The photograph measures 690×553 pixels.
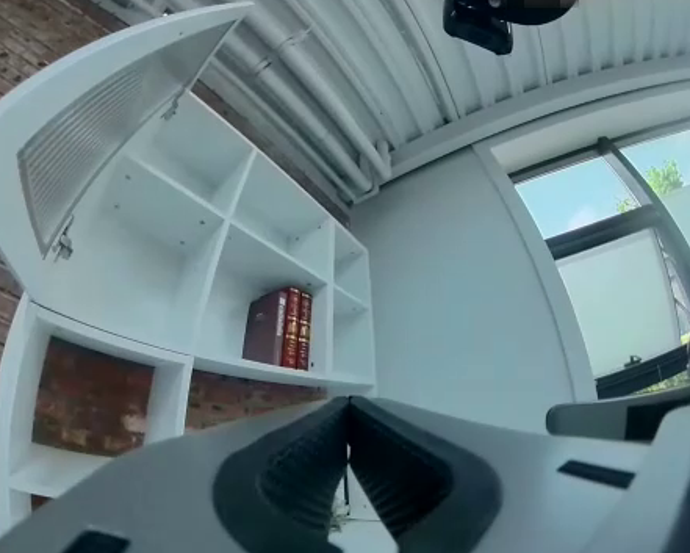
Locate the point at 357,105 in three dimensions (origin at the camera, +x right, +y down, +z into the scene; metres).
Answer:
(0.089, -1.191, 1.436)

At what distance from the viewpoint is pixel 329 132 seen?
4.029ft

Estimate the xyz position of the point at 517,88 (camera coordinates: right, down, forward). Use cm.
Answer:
(120.1, -131.4, 116.8)

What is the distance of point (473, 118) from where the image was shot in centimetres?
136.2

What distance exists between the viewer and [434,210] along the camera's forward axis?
1395 mm

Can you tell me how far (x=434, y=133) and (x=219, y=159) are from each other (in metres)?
1.512

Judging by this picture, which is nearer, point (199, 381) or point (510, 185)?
point (199, 381)

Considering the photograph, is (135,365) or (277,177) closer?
(135,365)

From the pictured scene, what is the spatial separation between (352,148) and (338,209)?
47.6 centimetres

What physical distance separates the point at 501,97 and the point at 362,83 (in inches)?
39.70

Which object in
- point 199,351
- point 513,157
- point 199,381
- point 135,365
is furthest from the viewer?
point 513,157

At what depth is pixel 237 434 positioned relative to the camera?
0.235 ft

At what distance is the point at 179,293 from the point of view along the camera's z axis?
0.525m

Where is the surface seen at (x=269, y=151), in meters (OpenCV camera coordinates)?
(-0.440, -0.738, 1.257)

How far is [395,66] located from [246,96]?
3.046ft

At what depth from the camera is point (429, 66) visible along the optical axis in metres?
1.156

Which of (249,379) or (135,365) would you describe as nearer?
(135,365)

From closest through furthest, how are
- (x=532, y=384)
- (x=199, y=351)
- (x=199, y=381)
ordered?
(x=199, y=351) → (x=199, y=381) → (x=532, y=384)

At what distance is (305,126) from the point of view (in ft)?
3.853

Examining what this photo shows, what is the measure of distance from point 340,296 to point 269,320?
11.86 inches

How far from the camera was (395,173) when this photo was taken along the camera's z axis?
65.62 inches

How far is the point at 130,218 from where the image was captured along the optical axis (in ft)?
1.565

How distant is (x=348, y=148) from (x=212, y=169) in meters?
1.122
